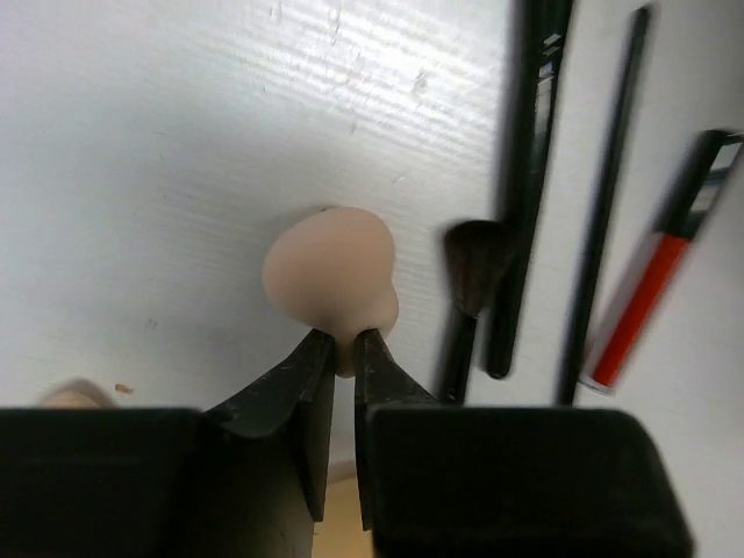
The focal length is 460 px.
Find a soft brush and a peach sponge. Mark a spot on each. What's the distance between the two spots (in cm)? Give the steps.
Soft brush: at (476, 265), depth ≈ 15.6 cm
Peach sponge: at (331, 280), depth ≈ 15.7 cm
Offset in the image plane ≈ 5.0 cm
Depth offset = 15.7 - 15.6 = 0.1 cm
Distance = √(offset in the image plane² + depth offset²) = √(5.0² + 0.1²) = 5.0 cm
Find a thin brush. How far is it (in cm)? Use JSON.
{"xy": [605, 198], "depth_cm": 16.5}
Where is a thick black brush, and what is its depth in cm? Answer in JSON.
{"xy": [529, 174], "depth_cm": 15.3}
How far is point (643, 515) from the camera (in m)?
0.03
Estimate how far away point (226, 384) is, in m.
0.18
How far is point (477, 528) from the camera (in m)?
0.03
